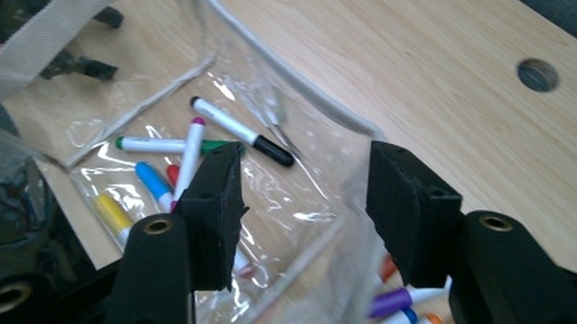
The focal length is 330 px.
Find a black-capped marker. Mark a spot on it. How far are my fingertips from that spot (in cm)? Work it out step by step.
Where the fingertips would meet: pixel (303, 162), depth ≈ 11.2 cm
Black-capped marker: pixel (203, 107), depth ≈ 35.7 cm
Ahead = object depth − fingertip depth = 35.7 − 11.2 = 24.5 cm
Right of the fingertips ≈ -8.9 cm
Down from the fingertips ≈ -4.7 cm
Distance = √(ahead² + right² + down²) = √(24.5² + (-8.9)² + (-4.7)²) = 26.5 cm
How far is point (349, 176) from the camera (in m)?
0.34
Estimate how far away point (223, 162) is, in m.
0.09
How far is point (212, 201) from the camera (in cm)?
7.1
